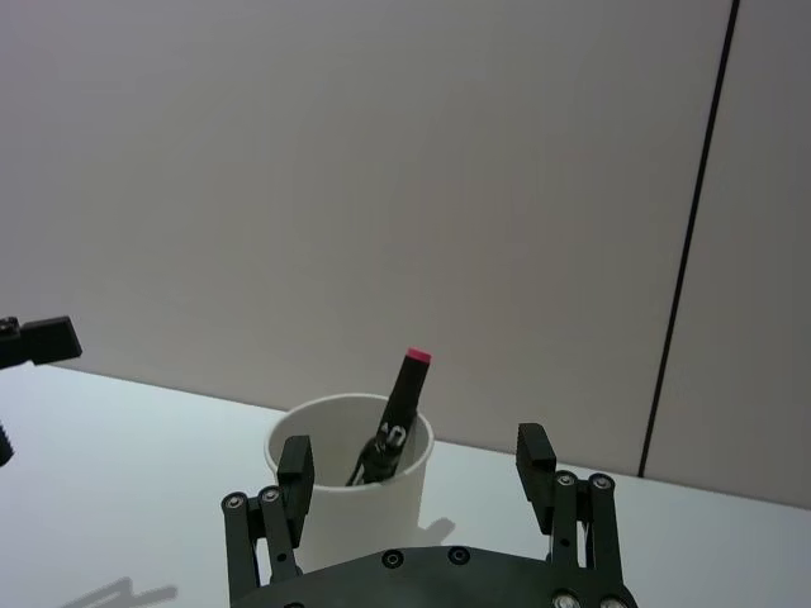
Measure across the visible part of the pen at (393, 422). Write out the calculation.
Real span ≈ 1.8 cm
Edge pixels: (381, 416), (410, 430)
Span in the image = √((410 - 381)² + (430 - 416)²) = 32 px
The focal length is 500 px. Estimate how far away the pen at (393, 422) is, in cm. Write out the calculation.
Depth = focal length · real span / span in the image = 500 · 1.8 / 32 = 28.1 cm
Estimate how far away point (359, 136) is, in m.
0.380
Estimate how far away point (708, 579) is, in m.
0.313
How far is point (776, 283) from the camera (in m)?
0.326
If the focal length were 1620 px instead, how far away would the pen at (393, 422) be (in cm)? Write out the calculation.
Depth = focal length · real span / span in the image = 1620 · 1.8 / 32 = 91.1 cm
